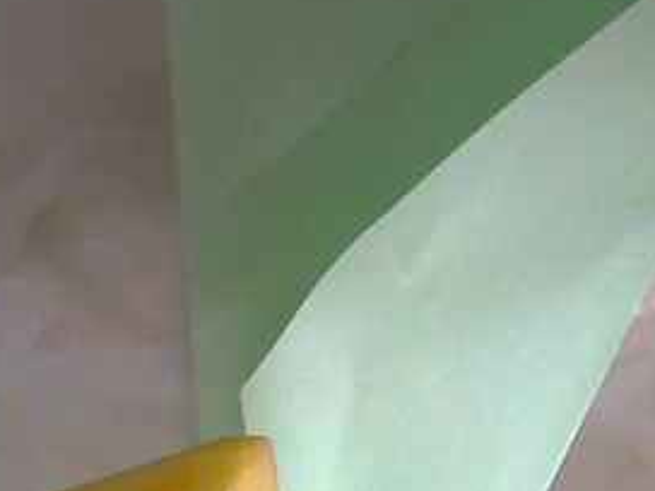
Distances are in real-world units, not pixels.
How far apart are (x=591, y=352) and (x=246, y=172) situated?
0.051m

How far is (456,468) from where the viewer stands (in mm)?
132

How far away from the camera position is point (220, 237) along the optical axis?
118mm

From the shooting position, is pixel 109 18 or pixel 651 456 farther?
pixel 651 456

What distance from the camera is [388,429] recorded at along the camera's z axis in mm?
129

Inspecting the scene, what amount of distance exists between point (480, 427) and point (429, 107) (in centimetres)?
4.5

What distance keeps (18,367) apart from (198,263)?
1.04 inches

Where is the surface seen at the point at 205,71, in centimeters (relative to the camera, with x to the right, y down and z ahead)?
(-1.4, -2.0, 10.9)

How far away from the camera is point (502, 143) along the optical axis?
0.368 ft

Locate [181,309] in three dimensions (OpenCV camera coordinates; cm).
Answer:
(-1.8, 0.8, 12.3)

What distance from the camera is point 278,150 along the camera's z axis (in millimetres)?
113

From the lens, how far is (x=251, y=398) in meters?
0.127

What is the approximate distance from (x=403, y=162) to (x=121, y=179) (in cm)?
3.3

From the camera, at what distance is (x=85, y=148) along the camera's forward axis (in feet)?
0.372

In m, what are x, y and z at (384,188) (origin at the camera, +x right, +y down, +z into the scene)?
(0.007, -0.007, 0.115)

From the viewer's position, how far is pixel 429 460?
0.430 ft

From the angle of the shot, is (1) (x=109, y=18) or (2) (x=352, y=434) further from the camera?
(2) (x=352, y=434)

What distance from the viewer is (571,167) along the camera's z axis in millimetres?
113

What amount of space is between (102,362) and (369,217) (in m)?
0.038

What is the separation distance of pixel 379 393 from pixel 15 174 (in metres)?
0.052

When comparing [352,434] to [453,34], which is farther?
[352,434]
